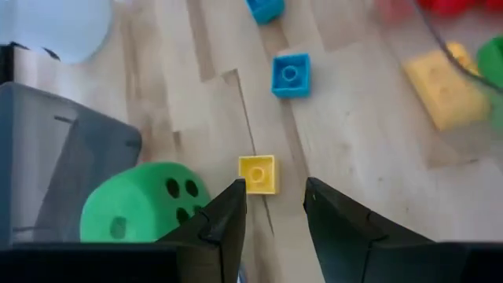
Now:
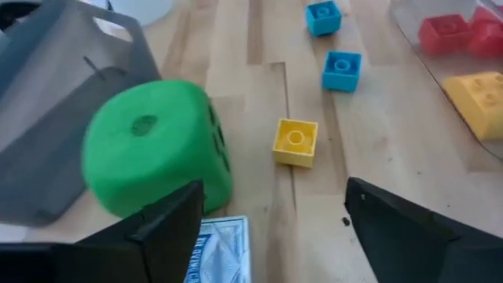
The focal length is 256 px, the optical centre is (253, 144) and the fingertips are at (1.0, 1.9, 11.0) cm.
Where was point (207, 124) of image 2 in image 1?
[169, 204]
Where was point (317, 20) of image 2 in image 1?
[257, 11]
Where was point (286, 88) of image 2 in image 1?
[243, 102]
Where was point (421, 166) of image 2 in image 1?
[383, 171]
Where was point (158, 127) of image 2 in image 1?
[130, 230]
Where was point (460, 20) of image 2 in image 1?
out of view
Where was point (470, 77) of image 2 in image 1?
[426, 64]
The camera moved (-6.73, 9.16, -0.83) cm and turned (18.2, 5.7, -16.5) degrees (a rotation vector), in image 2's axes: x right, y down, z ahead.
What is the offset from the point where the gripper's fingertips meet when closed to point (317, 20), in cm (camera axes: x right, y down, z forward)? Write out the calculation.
In image 1: (257, 11)
Lens distortion: small
Without the rotation = (257, 11) rotated by (-18.2, -5.7, 16.5) degrees = (255, 104)
Disparity in y = 104 - 20 = 84 px
Pixels from centre = 104 - 144 = -40 px
Depth = (focal length × move down - pixels from centre × move ahead) / disparity = (256 × 9.16 - (-40) × (-0.83)) / 84 = (2344.96 - 33.2) / 84 = 2311.76 / 84 = 27.5 cm
Right of the camera = (x - centre x) × depth / focal length = (317 - 253) × 27.5 / 256 = 6.9 cm
Down from the camera = (y - centre y) × depth / focal length = (20 - 144) × 27.5 / 256 = -13.3 cm
Offset = (right, down, depth) - fingertips = (6.9, -13.3, 27.5) - (1.0, 1.9, 11.0) = (5.9, -15.2, 16.5) cm
Would the fingertips close on that exact spot? no
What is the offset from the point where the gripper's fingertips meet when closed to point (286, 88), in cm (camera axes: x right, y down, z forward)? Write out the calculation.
In image 1: (243, 102)
Lens distortion: small
Without the rotation = (243, 102) rotated by (-18.2, -5.7, 16.5) degrees = (218, 178)
Disparity in y = 178 - 88 = 90 px
Pixels from centre = 178 - 144 = 34 px
Depth = (focal length × move down - pixels from centre × move ahead) / disparity = (256 × 9.16 - 34 × (-0.83)) / 90 = (2344.96 - (-28.22)) / 90 = 2373.18 / 90 = 26.4 cm
Right of the camera = (x - centre x) × depth / focal length = (286 - 253) × 26.4 / 256 = 3.4 cm
Down from the camera = (y - centre y) × depth / focal length = (88 - 144) × 26.4 / 256 = -5.8 cm
Offset = (right, down, depth) - fingertips = (3.4, -5.8, 26.4) - (1.0, 1.9, 11.0) = (2.4, -7.7, 15.4) cm
Would the fingertips close on that exact spot? no
